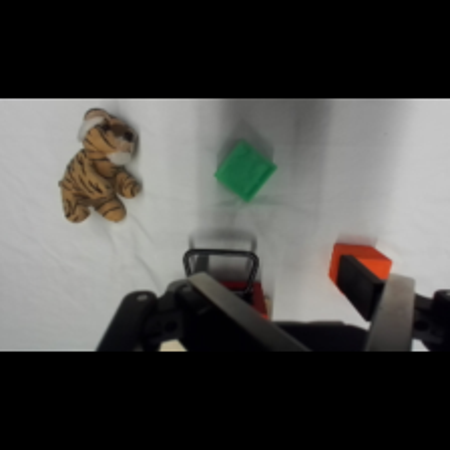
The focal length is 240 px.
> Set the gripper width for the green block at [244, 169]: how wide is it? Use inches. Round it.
Around 2 inches
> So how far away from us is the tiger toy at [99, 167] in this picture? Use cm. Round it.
Around 31 centimetres
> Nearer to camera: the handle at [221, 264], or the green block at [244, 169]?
The green block
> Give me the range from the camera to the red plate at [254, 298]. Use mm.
Around 338 millimetres
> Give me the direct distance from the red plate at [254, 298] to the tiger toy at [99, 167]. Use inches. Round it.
Around 10 inches
